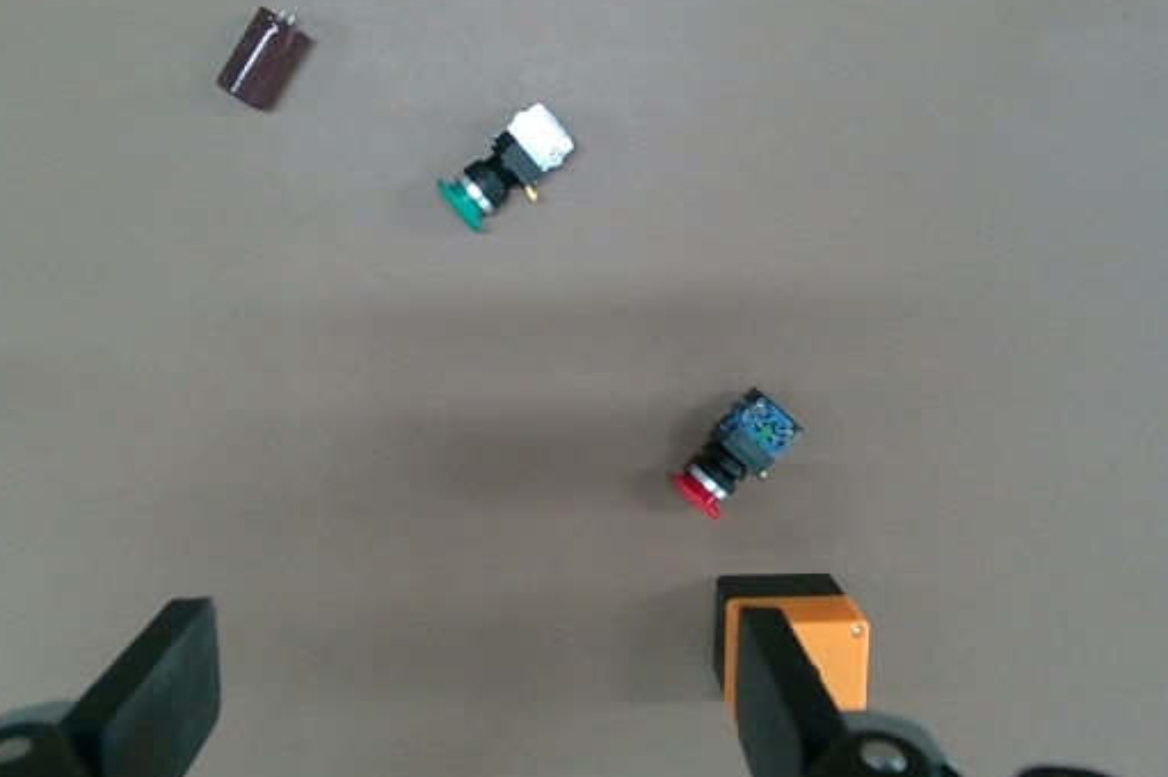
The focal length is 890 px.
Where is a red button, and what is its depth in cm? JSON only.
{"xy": [734, 451], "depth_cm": 52.9}
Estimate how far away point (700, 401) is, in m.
0.551
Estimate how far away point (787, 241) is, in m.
0.537
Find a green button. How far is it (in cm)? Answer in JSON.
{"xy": [506, 172], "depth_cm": 50.5}
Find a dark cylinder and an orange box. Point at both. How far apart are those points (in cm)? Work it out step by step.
Dark cylinder: pixel (266, 60), depth: about 49.3 cm
Orange box: pixel (835, 657), depth: about 51.2 cm
Difference across the image: about 47.2 cm
Depth difference = 51.2 - 49.3 = 1.9 cm
Total distance = sqrt(difference across the image^2 + depth difference^2) = sqrt(47.2^2 + 1.9^2) = 47.2 cm
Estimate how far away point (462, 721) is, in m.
0.582
